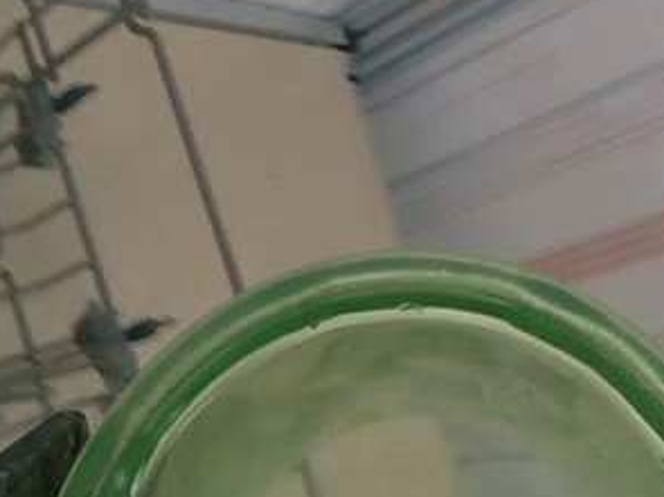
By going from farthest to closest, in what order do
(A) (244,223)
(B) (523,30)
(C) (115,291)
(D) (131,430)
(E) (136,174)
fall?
1. (B) (523,30)
2. (A) (244,223)
3. (E) (136,174)
4. (C) (115,291)
5. (D) (131,430)

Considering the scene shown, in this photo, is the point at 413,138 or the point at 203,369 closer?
the point at 203,369

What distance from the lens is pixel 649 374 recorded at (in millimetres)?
88

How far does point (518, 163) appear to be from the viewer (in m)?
0.718

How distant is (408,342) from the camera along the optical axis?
0.095 meters

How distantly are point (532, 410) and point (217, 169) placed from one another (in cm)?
51.4

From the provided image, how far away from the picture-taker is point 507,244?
73.1cm

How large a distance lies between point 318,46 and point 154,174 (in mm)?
242

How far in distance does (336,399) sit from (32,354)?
394 mm

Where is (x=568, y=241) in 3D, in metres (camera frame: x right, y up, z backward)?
(0.190, 0.006, -0.697)

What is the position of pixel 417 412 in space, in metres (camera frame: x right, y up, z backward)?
(0.009, -0.017, -0.096)

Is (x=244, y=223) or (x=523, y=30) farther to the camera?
(x=523, y=30)

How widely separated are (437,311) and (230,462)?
2.6cm

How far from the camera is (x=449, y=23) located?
2.433ft

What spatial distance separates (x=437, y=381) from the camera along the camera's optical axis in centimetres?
9.5

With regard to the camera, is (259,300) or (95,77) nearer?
(259,300)

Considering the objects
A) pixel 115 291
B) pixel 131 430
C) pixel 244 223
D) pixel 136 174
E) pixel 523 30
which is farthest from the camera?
pixel 523 30

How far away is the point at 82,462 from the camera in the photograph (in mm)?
88

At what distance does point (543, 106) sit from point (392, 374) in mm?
638

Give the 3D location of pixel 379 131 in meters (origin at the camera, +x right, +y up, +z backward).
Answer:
(0.044, 0.108, -0.805)

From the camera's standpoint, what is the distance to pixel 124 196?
1.741ft

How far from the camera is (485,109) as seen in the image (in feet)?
2.408

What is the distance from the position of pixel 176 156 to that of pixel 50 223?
0.106 m
